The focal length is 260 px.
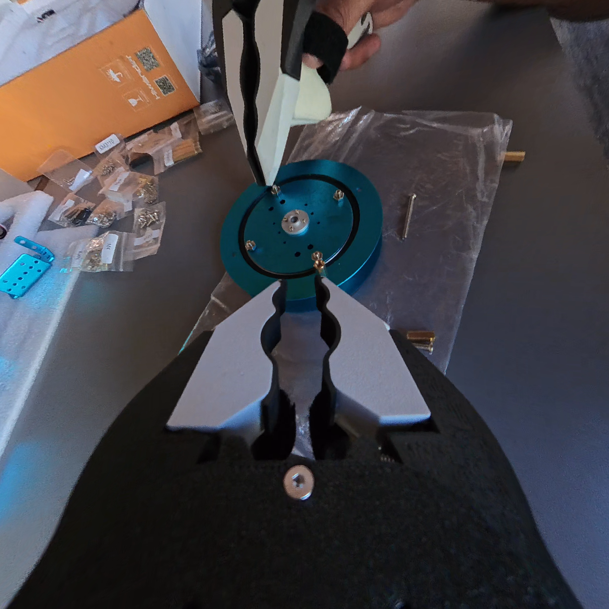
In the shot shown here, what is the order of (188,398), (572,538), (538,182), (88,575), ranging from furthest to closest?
(538,182)
(572,538)
(188,398)
(88,575)

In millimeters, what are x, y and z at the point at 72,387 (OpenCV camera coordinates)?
(-191, 68, 210)

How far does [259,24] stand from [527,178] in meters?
0.199

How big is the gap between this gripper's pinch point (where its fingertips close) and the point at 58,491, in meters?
0.228

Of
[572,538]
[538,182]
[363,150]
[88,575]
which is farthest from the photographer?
[363,150]

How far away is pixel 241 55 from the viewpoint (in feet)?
0.541

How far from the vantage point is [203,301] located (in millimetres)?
210

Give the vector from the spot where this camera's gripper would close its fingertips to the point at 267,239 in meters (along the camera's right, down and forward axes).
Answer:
(-0.027, -0.033, 0.034)

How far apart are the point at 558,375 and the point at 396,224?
0.427 ft

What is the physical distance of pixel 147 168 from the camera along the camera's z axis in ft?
0.977

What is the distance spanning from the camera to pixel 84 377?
0.692ft

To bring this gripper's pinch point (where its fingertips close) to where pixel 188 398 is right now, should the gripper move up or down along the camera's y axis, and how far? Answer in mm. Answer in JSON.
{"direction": "down", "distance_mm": 40}

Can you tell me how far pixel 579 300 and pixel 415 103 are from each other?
205mm

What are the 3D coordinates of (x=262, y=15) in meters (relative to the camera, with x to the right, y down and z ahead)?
(-0.024, -0.162, 0.144)

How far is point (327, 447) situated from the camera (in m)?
0.149

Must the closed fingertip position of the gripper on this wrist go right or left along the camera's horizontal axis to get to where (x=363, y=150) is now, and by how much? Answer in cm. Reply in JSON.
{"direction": "right", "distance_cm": 5.2}

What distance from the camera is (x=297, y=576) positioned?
39mm

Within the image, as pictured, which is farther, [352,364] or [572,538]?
[572,538]

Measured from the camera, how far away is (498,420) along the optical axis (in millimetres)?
135

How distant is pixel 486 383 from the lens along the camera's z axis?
0.142 meters

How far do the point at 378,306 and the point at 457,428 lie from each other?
0.114 meters

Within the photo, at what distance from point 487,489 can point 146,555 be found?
64mm

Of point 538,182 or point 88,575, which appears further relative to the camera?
point 538,182

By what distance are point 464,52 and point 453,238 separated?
0.203 m

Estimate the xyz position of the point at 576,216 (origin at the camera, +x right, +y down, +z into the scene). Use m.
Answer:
(0.173, -0.056, 0.162)

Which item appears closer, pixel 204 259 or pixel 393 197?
pixel 393 197

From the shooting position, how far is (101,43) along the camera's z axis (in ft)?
0.829
